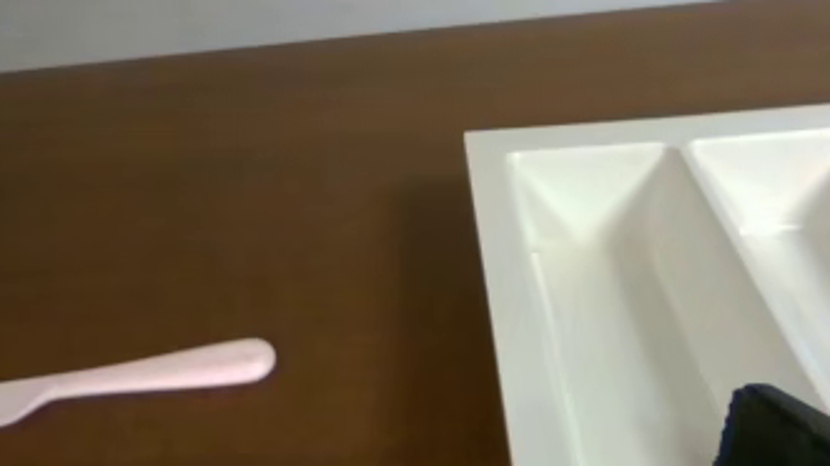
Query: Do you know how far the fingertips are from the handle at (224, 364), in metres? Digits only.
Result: 0.248
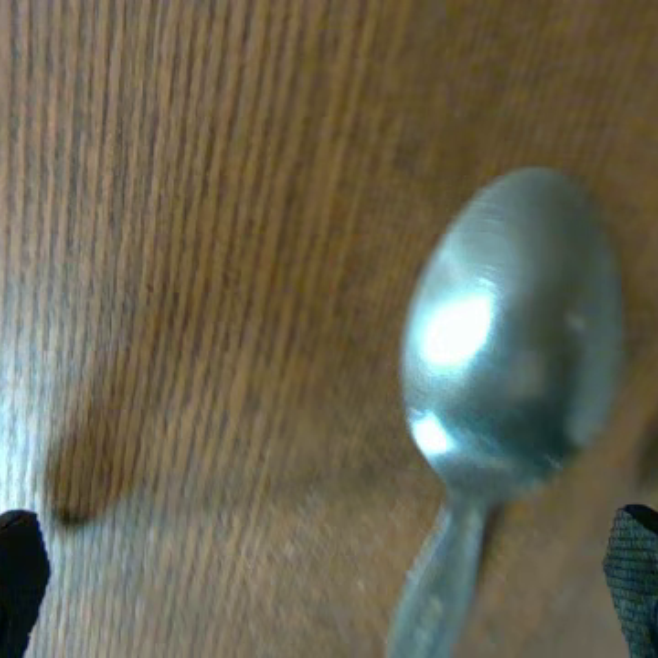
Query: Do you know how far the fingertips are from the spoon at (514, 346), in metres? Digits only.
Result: 0.043
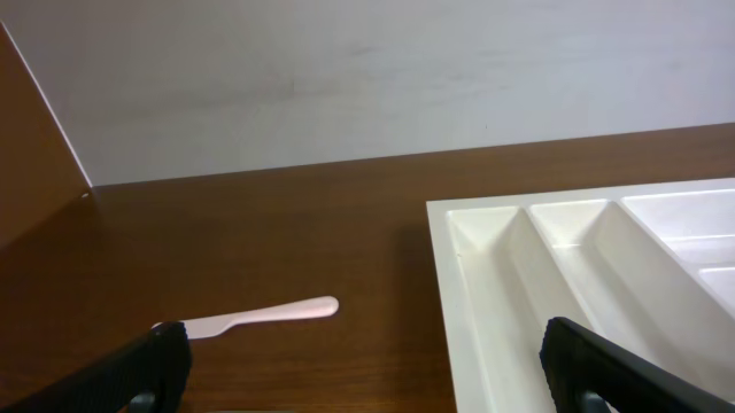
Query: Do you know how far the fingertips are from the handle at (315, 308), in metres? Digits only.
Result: 0.247
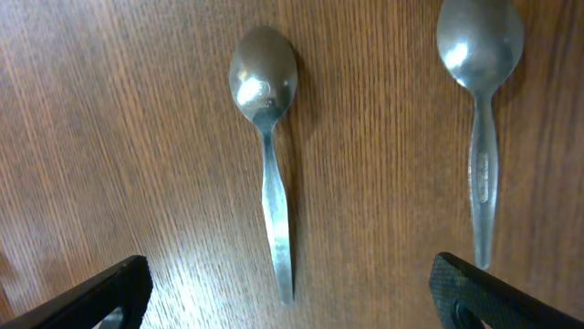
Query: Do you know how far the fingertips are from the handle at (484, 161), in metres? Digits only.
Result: 0.098
